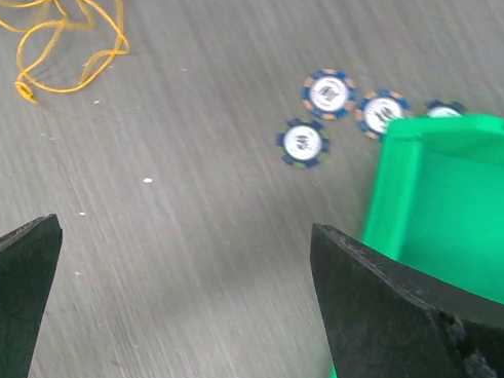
Operator: For the quickest grab of the green tray located at (495, 215), should the gripper parked at the left or right edge of the picture be used?
Robot: right
Operator: For a person standing where the camera is and facing the same way, which hand, left or right, is nearer to the poker chip located at (328, 87)?
Robot: right
Operator: If a hand at the photo's centre reaches for the green tray located at (495, 215), does it go right or left?
Robot: right
